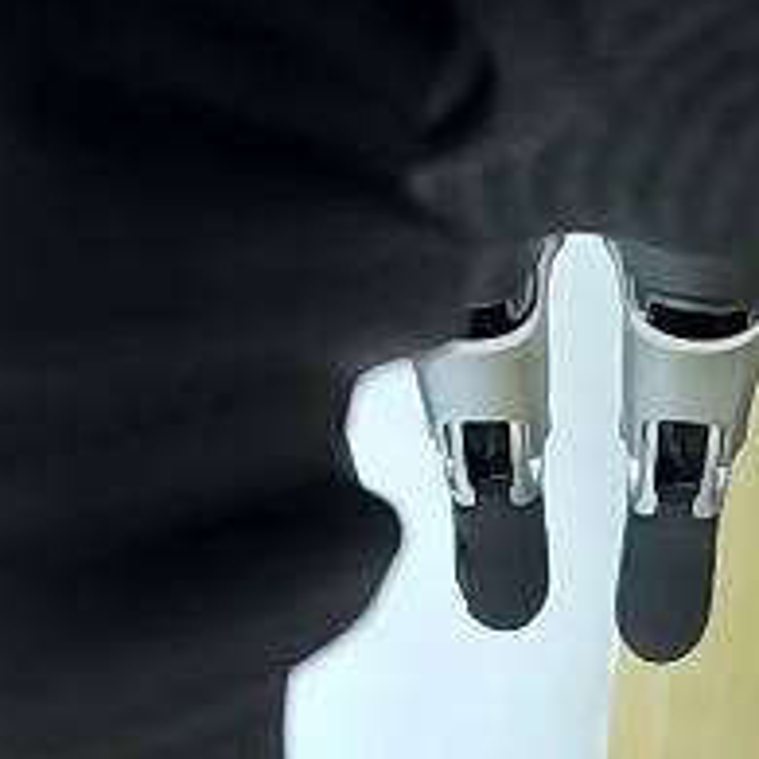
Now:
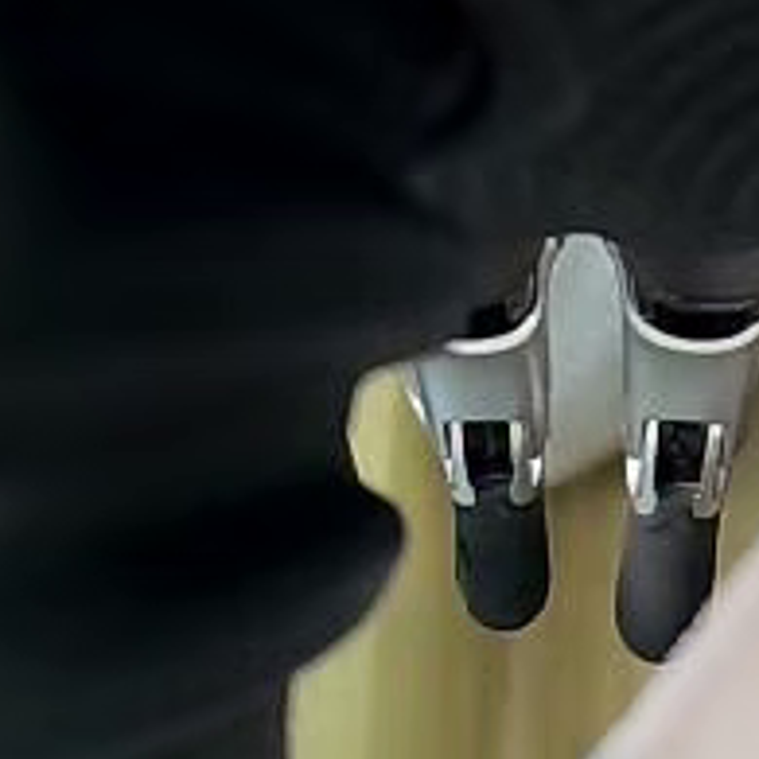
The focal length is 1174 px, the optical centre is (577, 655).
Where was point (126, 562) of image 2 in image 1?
on the gripper
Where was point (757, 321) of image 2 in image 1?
on the gripper
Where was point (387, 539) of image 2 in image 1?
on the gripper
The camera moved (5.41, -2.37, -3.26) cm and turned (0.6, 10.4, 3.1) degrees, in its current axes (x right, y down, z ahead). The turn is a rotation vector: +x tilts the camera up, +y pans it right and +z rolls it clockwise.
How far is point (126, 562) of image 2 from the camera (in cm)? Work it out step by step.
In image 1: it moves with the camera, so can't triangulate
Depth ≈ 4.9 cm
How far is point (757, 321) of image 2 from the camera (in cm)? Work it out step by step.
In image 1: it moves with the camera, so can't triangulate
Depth ≈ 12.4 cm
